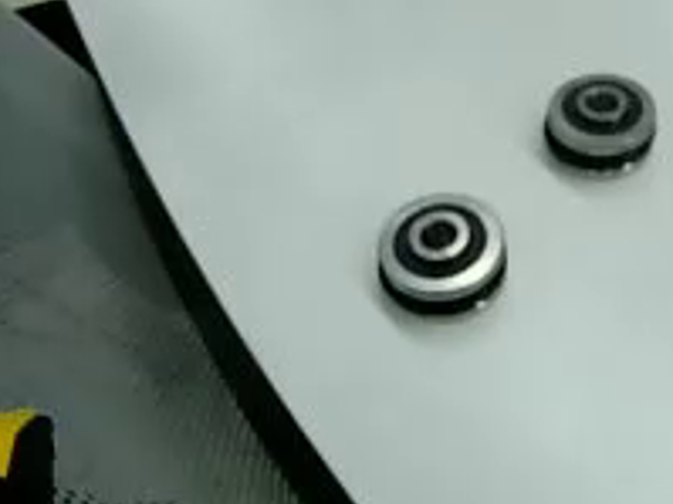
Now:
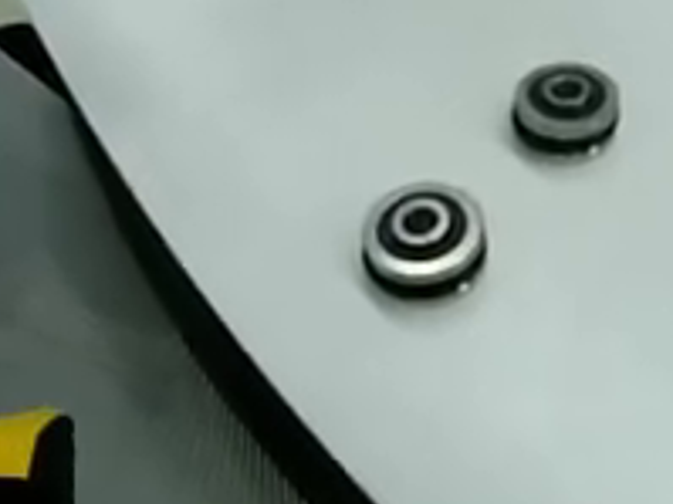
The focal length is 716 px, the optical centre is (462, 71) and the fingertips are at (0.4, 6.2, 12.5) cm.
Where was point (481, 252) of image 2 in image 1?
[501, 268]
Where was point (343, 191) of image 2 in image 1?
[365, 195]
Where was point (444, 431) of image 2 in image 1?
[452, 452]
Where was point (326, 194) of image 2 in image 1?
[350, 196]
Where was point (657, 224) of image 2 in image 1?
out of view
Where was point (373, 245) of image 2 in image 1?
[389, 258]
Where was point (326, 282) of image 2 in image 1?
[340, 292]
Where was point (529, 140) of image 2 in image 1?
[560, 154]
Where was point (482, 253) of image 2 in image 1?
[502, 270]
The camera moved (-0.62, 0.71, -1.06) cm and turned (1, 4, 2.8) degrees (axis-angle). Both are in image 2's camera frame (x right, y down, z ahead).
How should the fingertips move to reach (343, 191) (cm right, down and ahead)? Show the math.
In image 1: (365, 195)
Lens distortion: small
Without the rotation = (365, 195) rotated by (-1, -4, -2.8) degrees = (320, 215)
Parallax in y = 215 − 191 = 24 px
Pixels from centre = 215 − 71 = 144 px
Depth = (focal length × move down − pixels from centre × move ahead) / parallax = (716 × 0.71 − 144 × (-1.06)) / 24 = (508.36 − (-152.64)) / 24 = 661 / 24 = 27.5 cm
Right of the camera ≈ -4.7 cm
Down from the camera ≈ 4.7 cm
From the fingertips = (right, down, depth) − fingertips = (-4.7, 4.7, 27.5) − (0.4, 6.2, 12.5) = (-5.1, -1.5, 15.0) cm
Would closing now pinch that exact spot? no
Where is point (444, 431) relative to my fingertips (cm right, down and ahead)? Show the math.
In image 1: (452, 452)
Lens distortion: too large to triangulate
Depth ≈ 19.8 cm
Right of the camera ≈ -0.5 cm
Down from the camera ≈ 10.9 cm
From the fingertips = (right, down, depth) − fingertips = (-0.5, 10.9, 19.8) − (0.4, 6.2, 12.5) = (-0.9, 4.7, 7.3) cm
Would closing now pinch that exact spot? no
